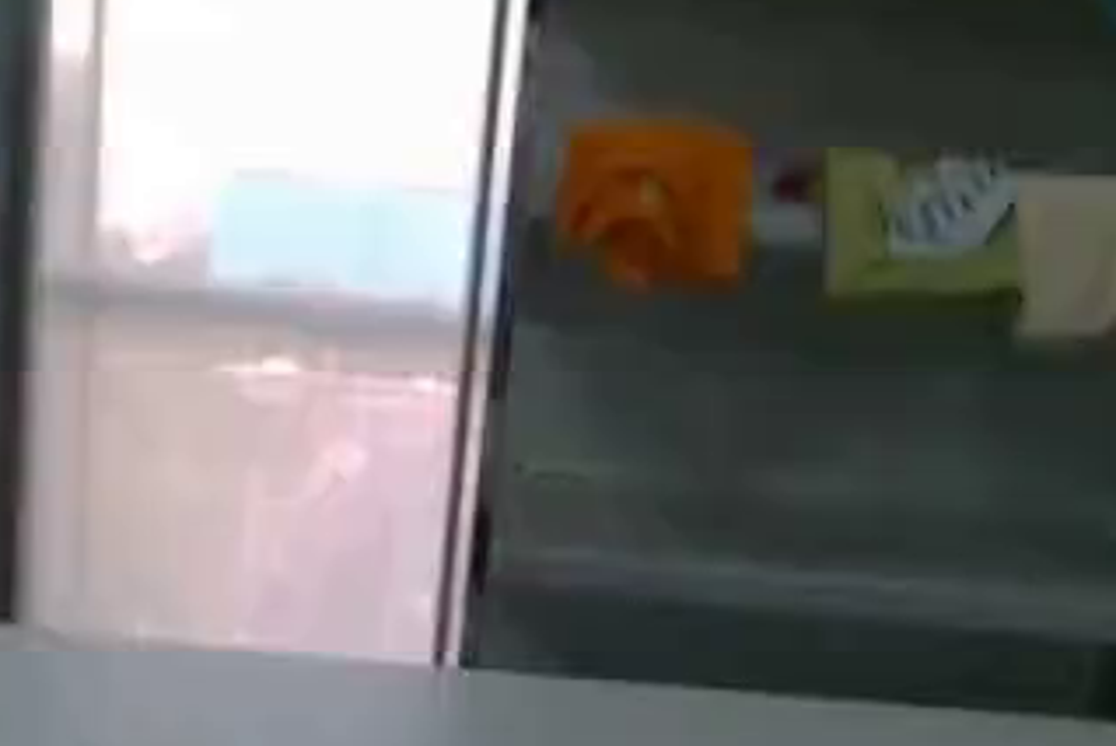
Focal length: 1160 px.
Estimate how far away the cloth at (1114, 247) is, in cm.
112.2
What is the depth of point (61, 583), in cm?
178.5
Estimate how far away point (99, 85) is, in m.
1.636
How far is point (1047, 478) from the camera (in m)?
1.535
